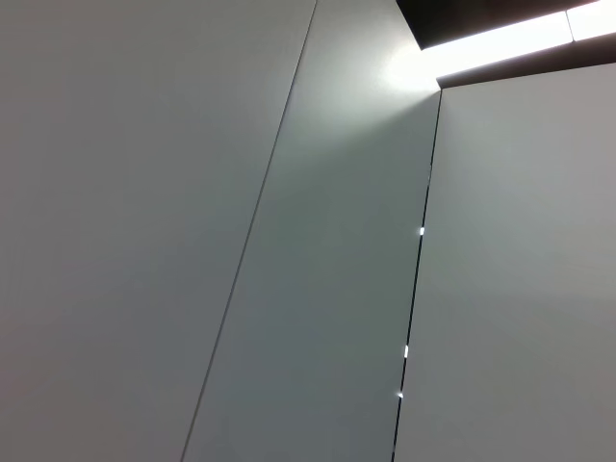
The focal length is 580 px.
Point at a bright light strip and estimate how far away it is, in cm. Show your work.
Location: (549, 31)
Endpoints: (493, 30), (501, 60)
Span in pixels = √((501 - 493)² + (60 - 30)²) = 31 px
Real span ≈ 15.0 cm
Depth = focal length · real span / span in pixels = 580 · 15.0 / 31 = 280.6 cm
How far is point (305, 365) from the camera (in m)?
0.67
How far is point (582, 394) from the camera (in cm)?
75.4
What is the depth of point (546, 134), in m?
1.00
